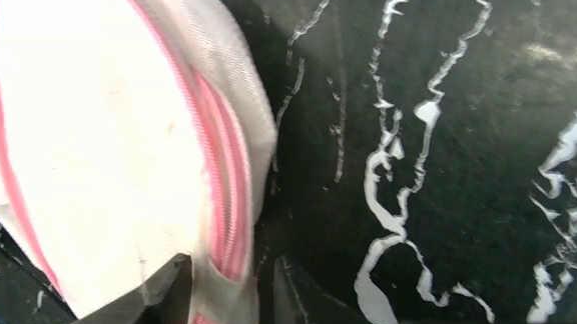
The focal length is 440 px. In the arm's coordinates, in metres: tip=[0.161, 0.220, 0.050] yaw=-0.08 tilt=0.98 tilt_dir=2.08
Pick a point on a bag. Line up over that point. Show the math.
Bag: at (132, 130)
Where the gripper would land: (230, 263)
Offset right in the image: about -0.026 m
Offset up in the image: about 0.045 m
Image right, in the arm's axes = (cos(yaw), sin(yaw)) = (cos(-0.08), sin(-0.08)) = (0.997, -0.080)
Image up, in the arm's axes = (-sin(yaw), cos(yaw)) = (0.080, 0.997)
Move = offset right * image right + offset up * image up = -0.026 * (0.997, -0.080) + 0.045 * (0.080, 0.997) = (-0.022, 0.047) m
Target = tip + move = (0.161, 0.220) + (-0.022, 0.047) = (0.139, 0.267) m
Length of the move = sqrt((-0.022)^2 + 0.047^2) = 0.052 m
Lined up before moving (within 0.02 m)? 0.052 >= 0.02, so no
